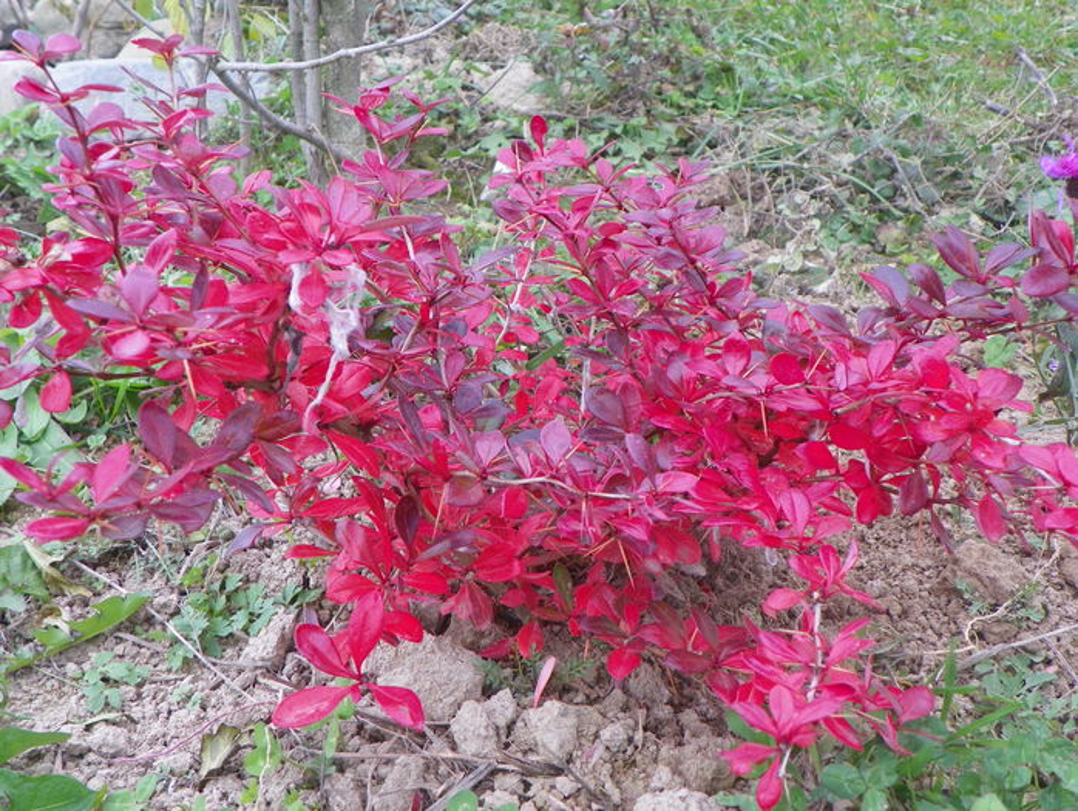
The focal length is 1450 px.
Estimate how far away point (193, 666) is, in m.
0.733
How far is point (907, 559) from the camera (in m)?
0.782
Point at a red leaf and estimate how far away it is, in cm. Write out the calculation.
Position in the image: (309, 706)
Endpoints: (272, 720), (355, 688)
Span in pixels = √((355 − 272)² + (720 − 688)²) = 89 px
True span ≈ 3.5 cm
Distance = focal length × true span ÷ span in pixels = 1450 × 3.5 ÷ 89 = 57.0 cm
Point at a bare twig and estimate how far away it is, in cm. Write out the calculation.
Position in the image: (170, 631)
Endpoints: (71, 561), (252, 699)
Span in pixels = √((252 − 71)² + (699 − 561)²) = 228 px
True span ≈ 11.3 cm
Distance = focal length × true span ÷ span in pixels = 1450 × 11.3 ÷ 228 = 71.9 cm
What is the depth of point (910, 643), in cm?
73.0
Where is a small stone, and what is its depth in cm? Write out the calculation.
Position in the image: (430, 674)
Endpoints: (371, 654), (482, 692)
Span in pixels = √((482 − 371)² + (692 − 654)²) = 117 px
True span ≈ 5.6 cm
Distance = focal length × true span ÷ span in pixels = 1450 × 5.6 ÷ 117 = 69.4 cm
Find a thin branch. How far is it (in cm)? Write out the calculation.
Position in the image: (277, 118)
Endpoints: (210, 68), (346, 159)
Span in pixels = √((346 − 210)² + (159 − 68)²) = 164 px
True span ≈ 9.8 cm
Distance = focal length × true span ÷ span in pixels = 1450 × 9.8 ÷ 164 = 86.6 cm
